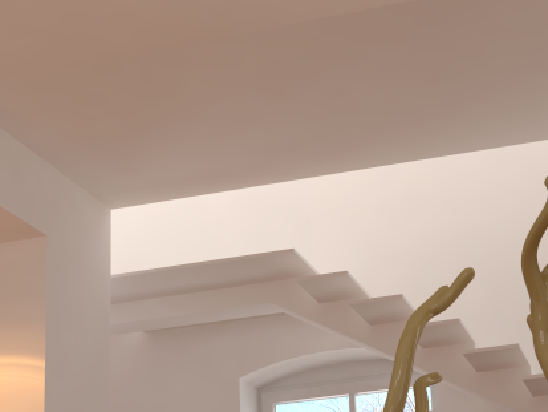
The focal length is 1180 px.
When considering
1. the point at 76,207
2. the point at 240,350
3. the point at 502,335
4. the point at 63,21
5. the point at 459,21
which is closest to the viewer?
the point at 63,21

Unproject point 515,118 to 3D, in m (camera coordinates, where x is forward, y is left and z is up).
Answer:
(5.95, -1.22, 0.44)

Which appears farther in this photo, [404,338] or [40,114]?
[40,114]

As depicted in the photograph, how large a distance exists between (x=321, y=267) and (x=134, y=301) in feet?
4.08

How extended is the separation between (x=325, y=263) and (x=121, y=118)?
2.28 meters

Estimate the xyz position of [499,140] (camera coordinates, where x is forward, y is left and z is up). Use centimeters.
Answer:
(618, -119, 35)

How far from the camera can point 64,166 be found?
6.36 metres

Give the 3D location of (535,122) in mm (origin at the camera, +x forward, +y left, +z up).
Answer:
(5994, -1337, 427)

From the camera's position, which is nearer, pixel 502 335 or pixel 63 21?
pixel 63 21

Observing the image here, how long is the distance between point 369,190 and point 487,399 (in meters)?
1.89

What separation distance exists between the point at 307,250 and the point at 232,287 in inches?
32.9

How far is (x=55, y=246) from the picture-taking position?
622 cm

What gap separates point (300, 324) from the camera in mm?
7615

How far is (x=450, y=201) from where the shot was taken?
756cm

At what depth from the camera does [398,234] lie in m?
7.60

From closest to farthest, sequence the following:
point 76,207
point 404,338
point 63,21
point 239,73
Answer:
point 404,338, point 63,21, point 239,73, point 76,207

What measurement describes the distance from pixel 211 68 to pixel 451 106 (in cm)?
122

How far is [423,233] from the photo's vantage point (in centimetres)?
755

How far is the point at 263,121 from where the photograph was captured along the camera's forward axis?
19.4 feet

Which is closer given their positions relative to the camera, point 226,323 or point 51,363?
point 51,363

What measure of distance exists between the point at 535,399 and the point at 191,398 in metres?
2.43

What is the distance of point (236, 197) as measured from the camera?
809 centimetres

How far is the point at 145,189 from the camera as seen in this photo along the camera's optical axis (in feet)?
21.9
